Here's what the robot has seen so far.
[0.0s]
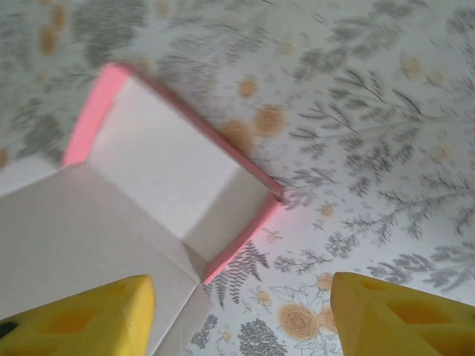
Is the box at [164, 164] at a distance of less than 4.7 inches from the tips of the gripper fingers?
No.
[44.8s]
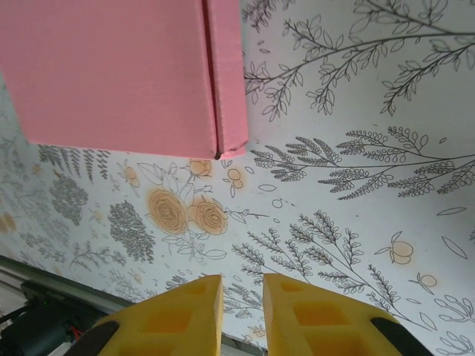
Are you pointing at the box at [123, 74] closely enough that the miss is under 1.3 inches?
No.
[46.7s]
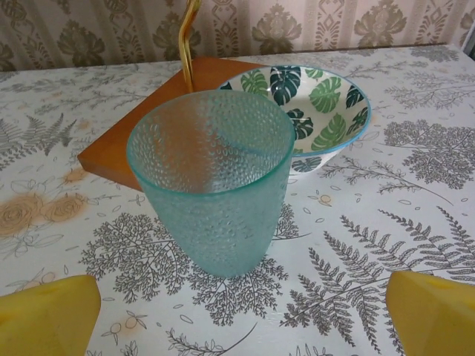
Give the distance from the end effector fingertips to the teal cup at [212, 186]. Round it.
4 inches.
